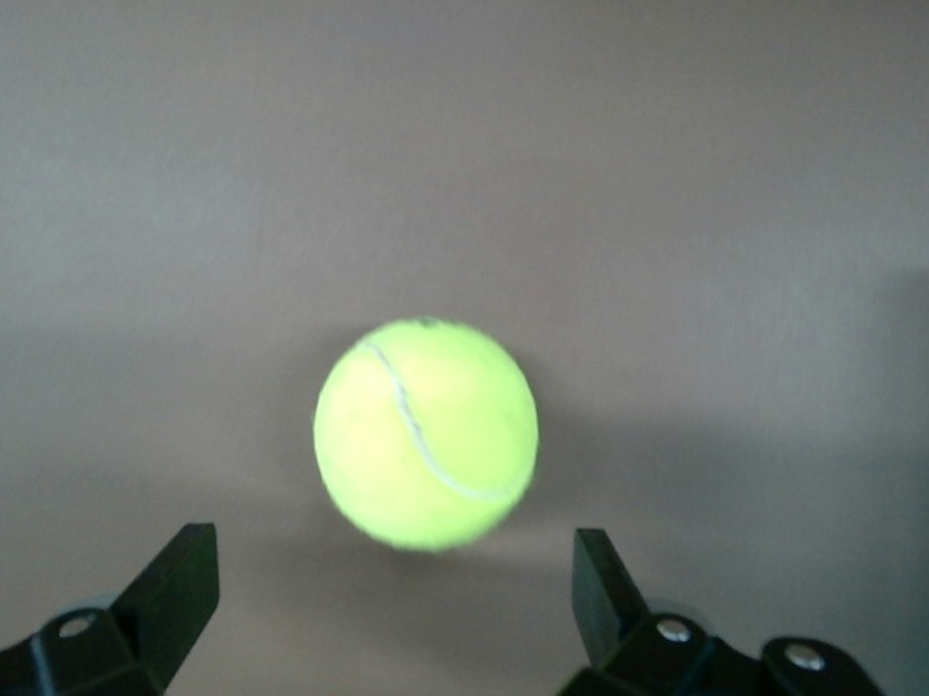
axial distance tip to the ball: 0.010m
the ball height off gripper centerline, wrist view: Up 0.027m
the ball sideways distance from gripper: Right 0.007m
